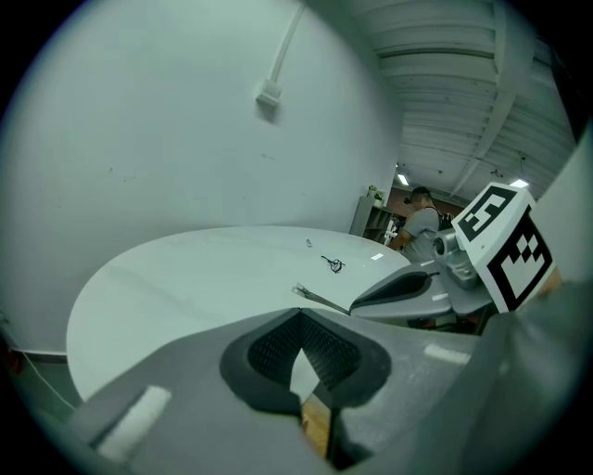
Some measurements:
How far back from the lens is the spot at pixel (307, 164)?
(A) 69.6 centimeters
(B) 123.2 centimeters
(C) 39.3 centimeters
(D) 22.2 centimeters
(A)
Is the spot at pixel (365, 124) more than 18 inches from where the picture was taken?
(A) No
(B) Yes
(B)
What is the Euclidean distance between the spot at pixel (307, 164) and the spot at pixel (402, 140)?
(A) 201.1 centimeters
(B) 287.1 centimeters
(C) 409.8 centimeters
(B)
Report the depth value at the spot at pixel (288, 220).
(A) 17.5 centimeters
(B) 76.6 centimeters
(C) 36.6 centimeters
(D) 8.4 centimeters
(B)
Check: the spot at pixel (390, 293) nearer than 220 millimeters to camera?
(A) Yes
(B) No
(A)
